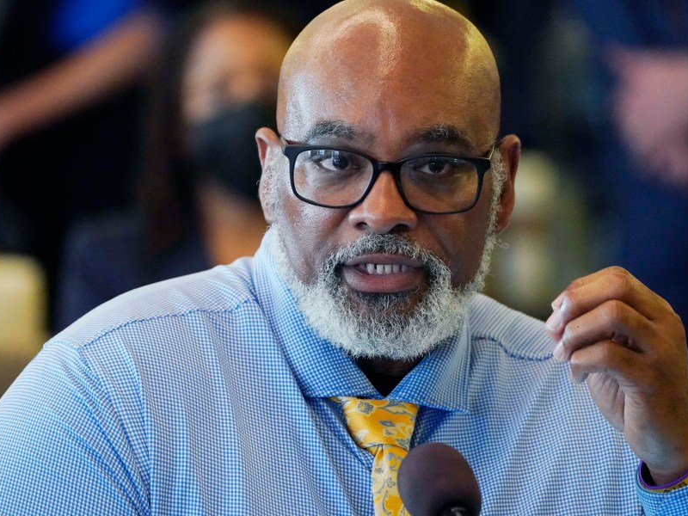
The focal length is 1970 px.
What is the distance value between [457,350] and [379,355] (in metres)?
0.27

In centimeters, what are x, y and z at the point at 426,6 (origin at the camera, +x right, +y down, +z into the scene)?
(15, -46, 361)

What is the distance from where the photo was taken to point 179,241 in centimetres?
702

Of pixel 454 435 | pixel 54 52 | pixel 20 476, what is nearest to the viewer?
pixel 20 476

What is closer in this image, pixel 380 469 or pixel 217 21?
pixel 380 469

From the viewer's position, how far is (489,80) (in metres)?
3.62

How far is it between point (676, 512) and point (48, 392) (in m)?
1.03

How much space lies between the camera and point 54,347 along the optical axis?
3244 millimetres

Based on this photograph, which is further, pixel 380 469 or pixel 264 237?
pixel 264 237

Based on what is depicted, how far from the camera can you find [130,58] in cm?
697

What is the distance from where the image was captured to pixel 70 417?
2981mm

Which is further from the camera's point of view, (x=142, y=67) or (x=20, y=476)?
(x=142, y=67)

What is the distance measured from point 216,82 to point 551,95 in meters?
1.20

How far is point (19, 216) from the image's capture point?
6812 millimetres

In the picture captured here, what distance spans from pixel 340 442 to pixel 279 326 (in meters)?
0.34

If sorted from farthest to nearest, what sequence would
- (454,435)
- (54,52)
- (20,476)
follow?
(54,52) > (454,435) > (20,476)

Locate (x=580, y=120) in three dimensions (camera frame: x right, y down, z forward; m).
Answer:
(0.85, -0.49, 7.09)

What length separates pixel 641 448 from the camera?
126 inches

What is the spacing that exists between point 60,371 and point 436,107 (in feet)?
2.59

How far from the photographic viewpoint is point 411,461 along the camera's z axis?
2.35 metres

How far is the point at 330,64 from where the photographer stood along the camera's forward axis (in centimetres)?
344

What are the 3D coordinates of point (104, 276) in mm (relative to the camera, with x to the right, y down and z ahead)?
(-846, 65, 6949)

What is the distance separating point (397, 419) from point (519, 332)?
0.65 m
